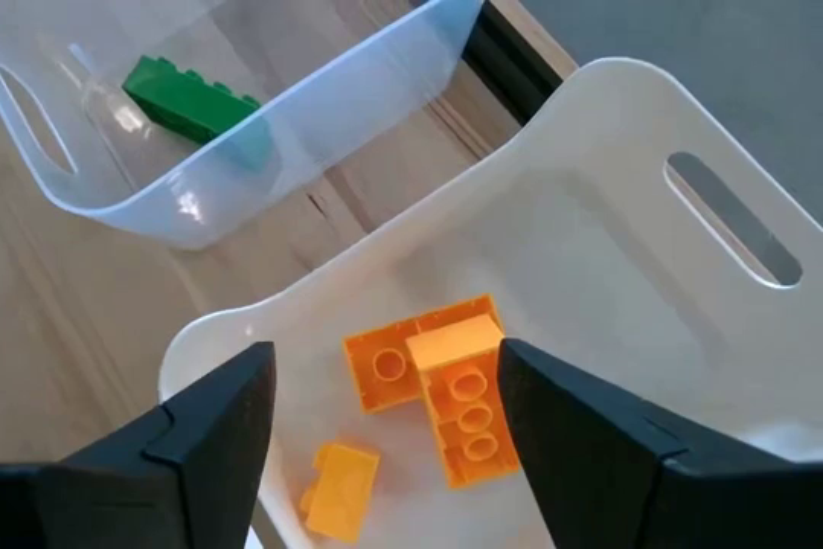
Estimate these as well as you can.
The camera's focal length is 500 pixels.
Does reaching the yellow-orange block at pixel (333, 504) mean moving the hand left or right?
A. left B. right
A.
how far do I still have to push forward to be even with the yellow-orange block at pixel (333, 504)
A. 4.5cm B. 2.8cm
A.
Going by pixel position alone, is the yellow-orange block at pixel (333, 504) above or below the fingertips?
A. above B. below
B.
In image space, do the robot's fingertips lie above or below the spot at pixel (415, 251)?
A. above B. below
B.
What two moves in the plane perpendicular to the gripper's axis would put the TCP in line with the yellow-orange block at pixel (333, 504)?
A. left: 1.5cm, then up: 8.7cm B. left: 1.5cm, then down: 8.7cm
B.
